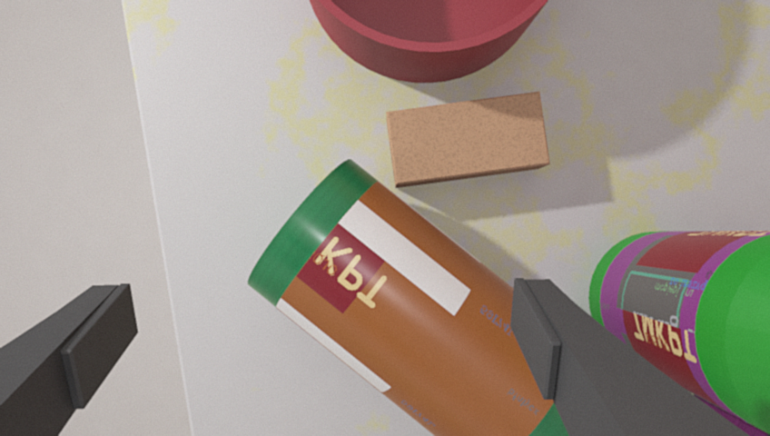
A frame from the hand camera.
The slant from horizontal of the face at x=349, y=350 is 47°.
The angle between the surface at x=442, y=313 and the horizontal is 15°.
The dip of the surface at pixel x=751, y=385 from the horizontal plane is 59°.
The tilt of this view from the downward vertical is 1°.
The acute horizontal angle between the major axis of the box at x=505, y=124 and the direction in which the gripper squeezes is 7°.
